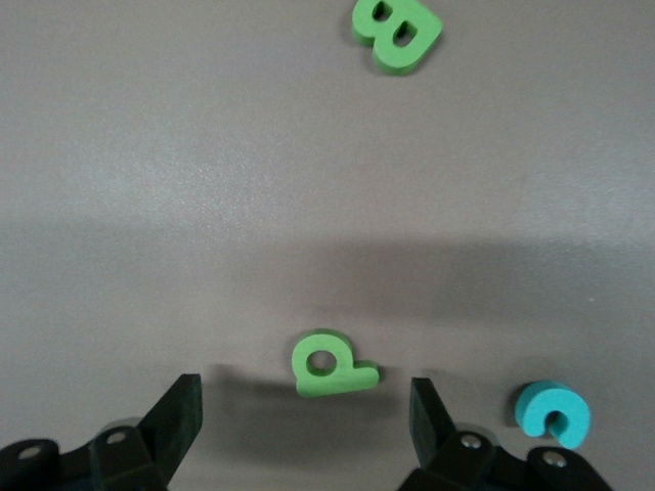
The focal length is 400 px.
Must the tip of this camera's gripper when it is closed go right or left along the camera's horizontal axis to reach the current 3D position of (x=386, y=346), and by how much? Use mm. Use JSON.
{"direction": "right", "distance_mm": 33}

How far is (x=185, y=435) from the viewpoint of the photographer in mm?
137

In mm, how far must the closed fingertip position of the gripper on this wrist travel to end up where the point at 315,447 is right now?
20

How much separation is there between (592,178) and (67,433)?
0.778 ft

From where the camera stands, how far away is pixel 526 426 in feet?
0.492

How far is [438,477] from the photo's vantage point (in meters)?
0.087

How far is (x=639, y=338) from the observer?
15.5 cm

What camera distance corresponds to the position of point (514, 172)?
153mm

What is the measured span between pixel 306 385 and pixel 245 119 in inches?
4.22

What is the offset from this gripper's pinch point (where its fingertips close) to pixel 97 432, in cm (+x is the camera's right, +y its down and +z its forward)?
(-8.8, 1.4, 0.1)

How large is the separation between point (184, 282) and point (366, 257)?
74mm

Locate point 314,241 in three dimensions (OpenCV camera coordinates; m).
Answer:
(-0.006, -0.003, 0.158)

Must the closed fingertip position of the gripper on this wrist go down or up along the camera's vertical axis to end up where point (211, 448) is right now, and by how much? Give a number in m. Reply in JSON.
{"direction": "down", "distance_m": 0.020}

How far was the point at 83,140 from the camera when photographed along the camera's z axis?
0.522ft

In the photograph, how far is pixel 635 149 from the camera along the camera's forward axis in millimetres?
151

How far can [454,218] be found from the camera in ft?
0.509

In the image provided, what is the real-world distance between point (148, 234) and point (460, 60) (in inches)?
5.54

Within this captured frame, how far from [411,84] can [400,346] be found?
0.338 feet

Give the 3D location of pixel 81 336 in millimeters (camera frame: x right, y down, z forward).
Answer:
(-103, 36, 163)

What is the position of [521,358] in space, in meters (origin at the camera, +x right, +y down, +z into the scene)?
(0.076, 0.043, 0.157)

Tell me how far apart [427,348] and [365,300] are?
31mm

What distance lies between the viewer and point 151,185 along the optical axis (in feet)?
0.522
